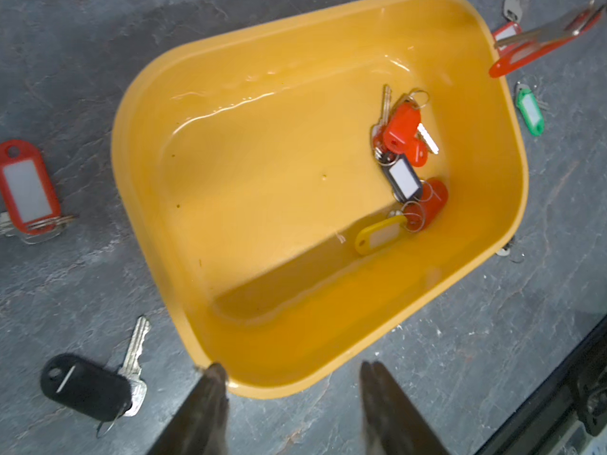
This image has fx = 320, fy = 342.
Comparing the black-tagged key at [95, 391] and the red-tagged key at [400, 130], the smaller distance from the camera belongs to the black-tagged key.
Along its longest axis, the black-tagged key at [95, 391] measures 0.050 m.
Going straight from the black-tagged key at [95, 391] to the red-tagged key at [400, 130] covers 0.255 m.
